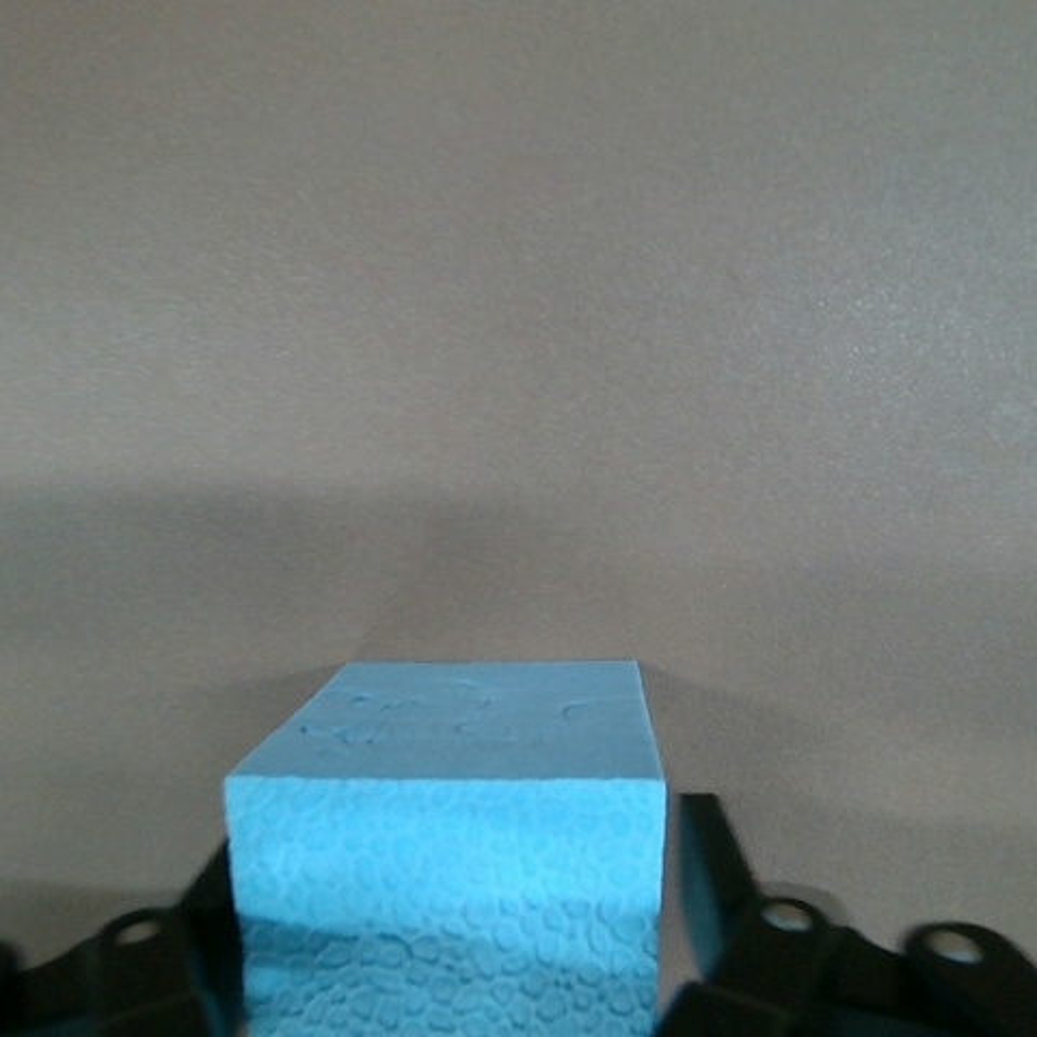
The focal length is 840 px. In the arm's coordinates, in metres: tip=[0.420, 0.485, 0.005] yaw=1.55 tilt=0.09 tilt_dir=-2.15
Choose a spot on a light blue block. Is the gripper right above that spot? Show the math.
Light blue block: at (450, 843)
Where the gripper would land: (485, 826)
Offset right in the image ≈ 0.003 m
Offset up in the image ≈ 0.020 m, after correcting for the viewing angle (in raw pixels, the point is below the landing spot)
Image right, in the arm's axes = (cos(yaw), sin(yaw)) = (cos(1.55), sin(1.55)) = (0.021, 1.000)
Image up, in the arm's axes = (-sin(yaw), cos(yaw)) = (-1.000, 0.021)
Move = offset right · image right + offset up · image up = 0.003 · (0.021, 1.000) + 0.020 · (-1.000, 0.021) = (-0.020, 0.003) m
New position = tip + move = (0.420, 0.485) + (-0.020, 0.003) = (0.400, 0.488) m
Distance to move = √((-0.020)² + 0.003²) = 0.02022 m
Lined up (within 0.02 m)? 0.02022 ≥ 0.02, so no
